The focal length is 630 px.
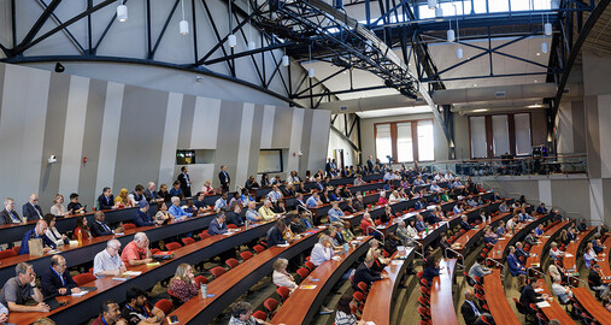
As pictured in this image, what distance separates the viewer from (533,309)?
10.4 m

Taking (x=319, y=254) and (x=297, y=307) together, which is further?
(x=319, y=254)

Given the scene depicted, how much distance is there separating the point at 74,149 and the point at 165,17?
21.2ft

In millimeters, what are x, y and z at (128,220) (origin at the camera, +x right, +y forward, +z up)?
(-3694, 13124, -1253)

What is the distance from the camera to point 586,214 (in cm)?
2415

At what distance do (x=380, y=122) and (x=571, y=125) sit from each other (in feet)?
36.1

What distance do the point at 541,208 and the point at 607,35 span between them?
23.9ft

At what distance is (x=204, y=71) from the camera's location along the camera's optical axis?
69.1 feet

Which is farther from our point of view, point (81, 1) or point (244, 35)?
point (244, 35)

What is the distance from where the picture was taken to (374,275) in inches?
414

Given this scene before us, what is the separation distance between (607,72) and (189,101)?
14.8m

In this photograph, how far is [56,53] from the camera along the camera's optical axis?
16098mm

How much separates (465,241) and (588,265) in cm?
457

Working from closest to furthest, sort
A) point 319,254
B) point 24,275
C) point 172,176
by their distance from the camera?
point 24,275, point 319,254, point 172,176

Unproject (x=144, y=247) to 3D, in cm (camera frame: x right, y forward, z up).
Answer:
(-235, 913, -126)

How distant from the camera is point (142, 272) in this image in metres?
8.45

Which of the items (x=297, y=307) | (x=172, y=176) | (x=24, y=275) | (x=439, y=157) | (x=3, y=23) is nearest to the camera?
(x=24, y=275)

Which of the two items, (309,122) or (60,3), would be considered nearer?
(60,3)

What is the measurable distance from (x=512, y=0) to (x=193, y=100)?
13274 mm

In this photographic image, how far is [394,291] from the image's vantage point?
10.5 metres

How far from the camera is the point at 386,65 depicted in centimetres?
2425

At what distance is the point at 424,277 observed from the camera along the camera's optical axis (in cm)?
1108

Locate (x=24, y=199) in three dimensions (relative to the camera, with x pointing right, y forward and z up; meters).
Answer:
(-5.98, 13.50, -0.82)
